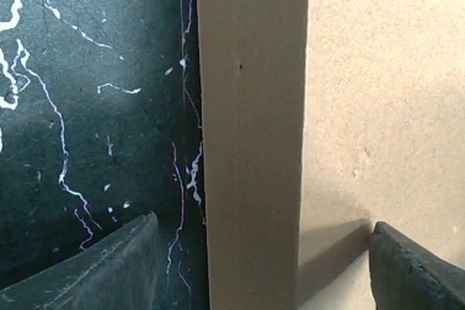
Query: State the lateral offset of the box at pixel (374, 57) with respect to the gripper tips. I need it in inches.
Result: Just about 1.2 in right.
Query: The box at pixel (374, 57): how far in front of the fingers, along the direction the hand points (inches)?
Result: 0.9 in or so.
